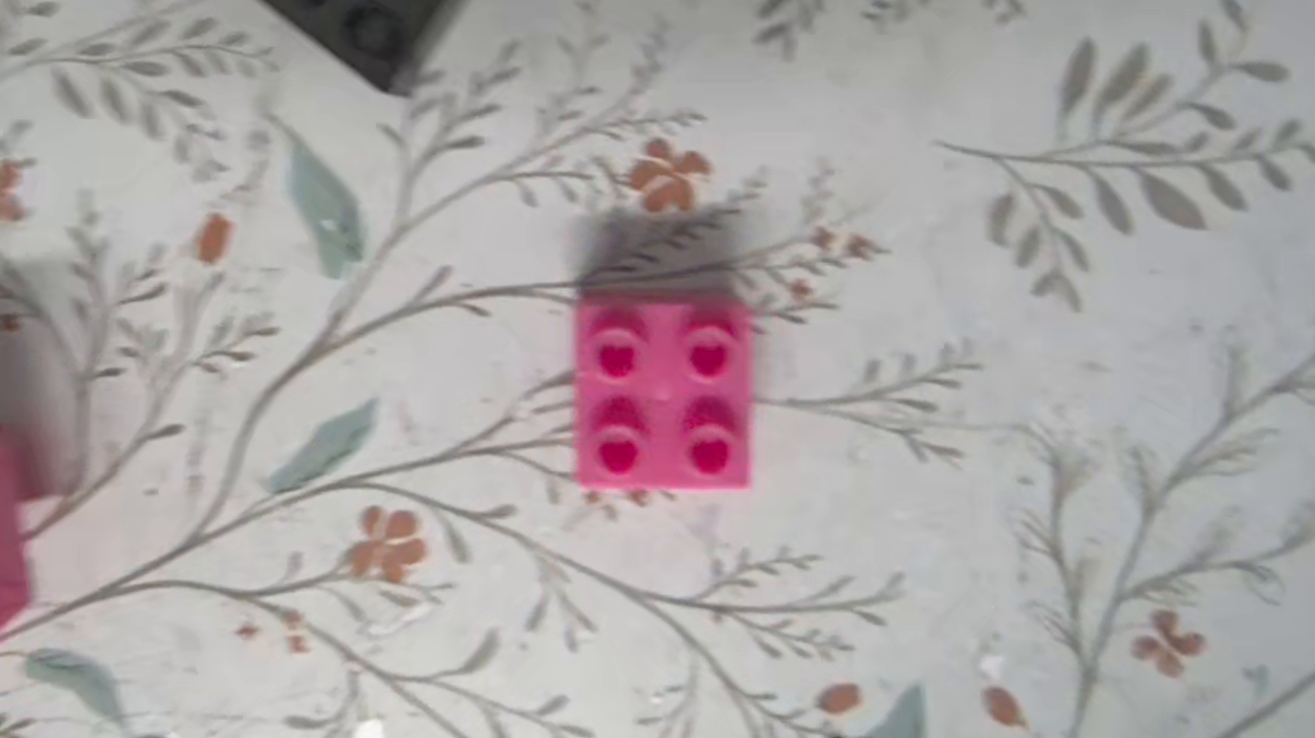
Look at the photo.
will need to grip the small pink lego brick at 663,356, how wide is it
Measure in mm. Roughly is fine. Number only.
31
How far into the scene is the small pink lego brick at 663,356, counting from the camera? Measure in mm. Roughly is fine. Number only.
184
